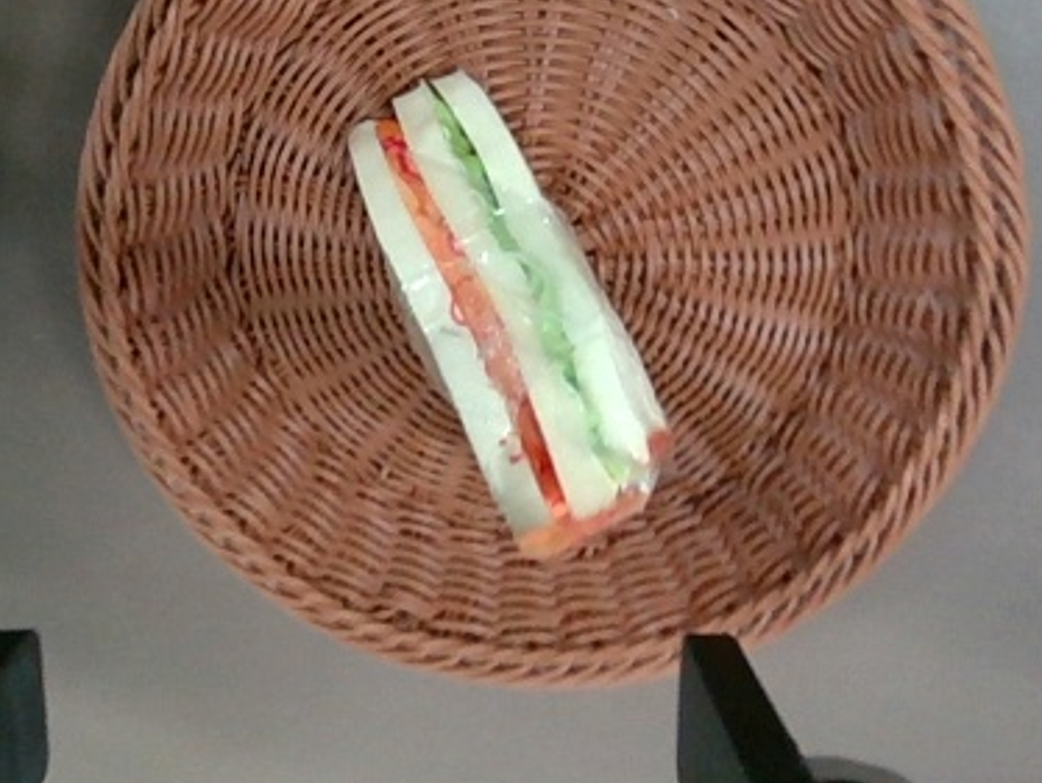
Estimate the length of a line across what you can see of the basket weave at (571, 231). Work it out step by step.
Actual size ≈ 28.7 cm
Opposite edges: (82, 231), (1023, 231)
Size in pixels = 1023 − 82 = 941 px
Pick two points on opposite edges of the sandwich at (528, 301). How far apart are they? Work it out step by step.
Actual size ≈ 5.0 cm
Opposite edges: (429, 348), (591, 273)
Size in pixels = √((591 − 429)² + (348 − 273)²) = 179 px
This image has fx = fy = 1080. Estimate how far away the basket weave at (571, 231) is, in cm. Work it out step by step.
Distance from the camera = focal length × actual size ÷ size in pixels = 1080 × 28.7 ÷ 941 = 32.9 cm
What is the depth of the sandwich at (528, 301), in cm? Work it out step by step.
Distance from the camera = focal length × actual size ÷ size in pixels = 1080 × 5.0 ÷ 179 = 30.2 cm
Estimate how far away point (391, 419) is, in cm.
39.8
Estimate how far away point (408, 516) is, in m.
0.408
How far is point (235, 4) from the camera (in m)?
0.332
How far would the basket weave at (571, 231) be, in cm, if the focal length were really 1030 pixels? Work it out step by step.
Distance from the camera = focal length × actual size ÷ size in pixels = 1030 × 28.7 ÷ 941 = 31.4 cm
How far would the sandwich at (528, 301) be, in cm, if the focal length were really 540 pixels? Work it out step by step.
Distance from the camera = focal length × actual size ÷ size in pixels = 540 × 5.0 ÷ 179 = 15.1 cm
